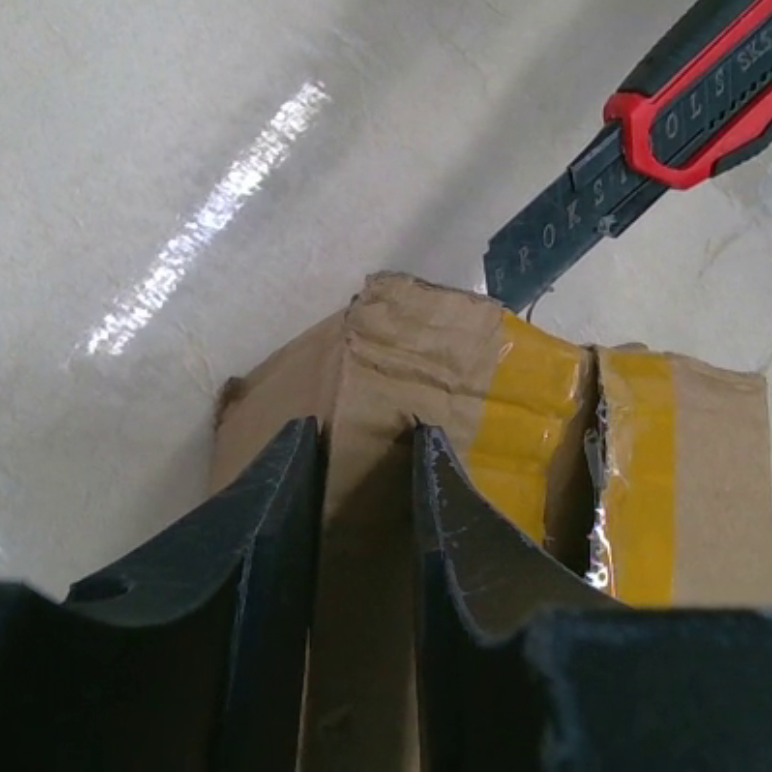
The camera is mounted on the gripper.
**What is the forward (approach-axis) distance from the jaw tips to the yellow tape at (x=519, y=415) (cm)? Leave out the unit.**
0.7

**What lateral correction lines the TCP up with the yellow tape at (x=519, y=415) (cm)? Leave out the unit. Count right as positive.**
3.2

